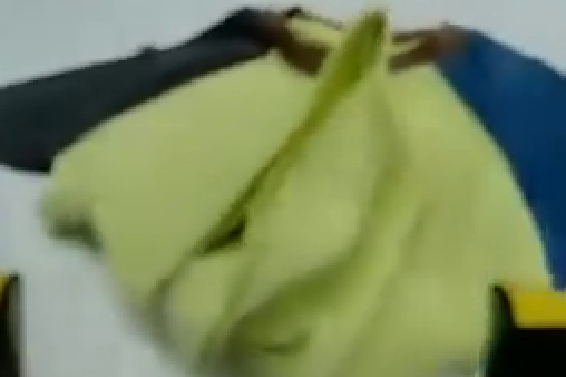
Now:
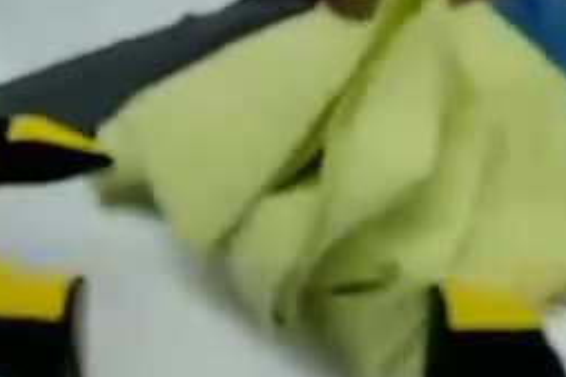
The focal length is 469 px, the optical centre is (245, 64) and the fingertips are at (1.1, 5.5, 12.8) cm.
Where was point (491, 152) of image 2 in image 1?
[419, 225]
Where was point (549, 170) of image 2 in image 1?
[473, 247]
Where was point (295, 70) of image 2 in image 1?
[242, 121]
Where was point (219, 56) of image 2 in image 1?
[173, 96]
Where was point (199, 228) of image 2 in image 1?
[135, 279]
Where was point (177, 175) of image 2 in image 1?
[121, 216]
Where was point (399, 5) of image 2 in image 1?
[339, 80]
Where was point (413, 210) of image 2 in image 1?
[337, 278]
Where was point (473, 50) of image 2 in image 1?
[412, 118]
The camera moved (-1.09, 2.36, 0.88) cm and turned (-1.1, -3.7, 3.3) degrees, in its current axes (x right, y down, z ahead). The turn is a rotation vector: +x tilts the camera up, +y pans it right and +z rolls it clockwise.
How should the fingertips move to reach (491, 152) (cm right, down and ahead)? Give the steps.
Same point in image 1: (419, 225)
Lens distortion: too large to triangulate
Depth ≈ 16.8 cm
Right of the camera ≈ 9.9 cm
Down from the camera ≈ 3.6 cm
Offset = (right, down, depth) − fingertips = (9.9, 3.6, 16.8) − (1.1, 5.5, 12.8) = (8.8, -1.9, 4.0) cm
Between the fingers? no
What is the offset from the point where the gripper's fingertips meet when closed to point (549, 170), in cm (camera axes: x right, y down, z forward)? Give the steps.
Same point in image 1: (473, 247)
Lens distortion: too large to triangulate
Depth ≈ 14.7 cm
Right of the camera ≈ 11.5 cm
Down from the camera ≈ 4.0 cm
Offset = (right, down, depth) − fingertips = (11.5, 4.0, 14.7) − (1.1, 5.5, 12.8) = (10.4, -1.5, 1.9) cm
Between the fingers? no
